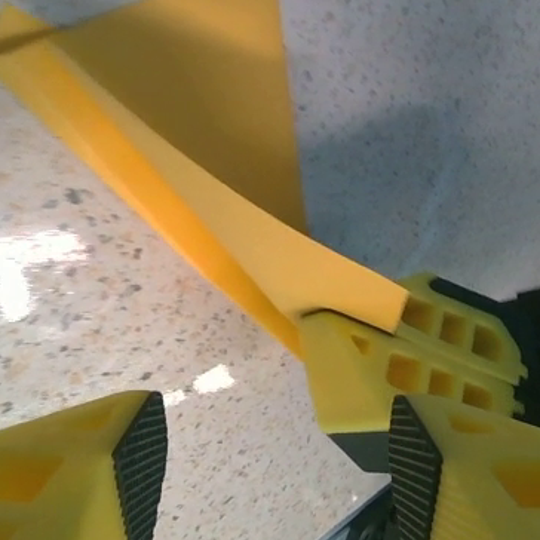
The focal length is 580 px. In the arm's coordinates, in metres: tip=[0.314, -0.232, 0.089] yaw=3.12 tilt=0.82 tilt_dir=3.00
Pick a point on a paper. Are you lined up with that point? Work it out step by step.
Paper: pixel (198, 103)
Where the gripper would land if lowered vertically: (44, 230)
Error right in the picture: about 0.049 m
Error up in the picture: about 0.019 m
Picture right, in the arm's axes = (cos(yaw), sin(yaw)) = (cos(3.12), sin(3.12)) = (-1.000, 0.022)
Picture up, in the arm's axes = (-sin(yaw), cos(yaw)) = (-0.022, -1.000)
Move = error right * picture right + error up * picture up = 0.049 * (-1.000, 0.022) + 0.019 * (-0.022, -1.000) = (-0.049, -0.018) m
Target = tip + move = (0.314, -0.232) + (-0.049, -0.018) = (0.265, -0.250) m
Distance to move = sqrt((-0.049)^2 + (-0.018)^2) = 0.052 m
Lined up (within 0.02 m)? 0.052 >= 0.02, so no
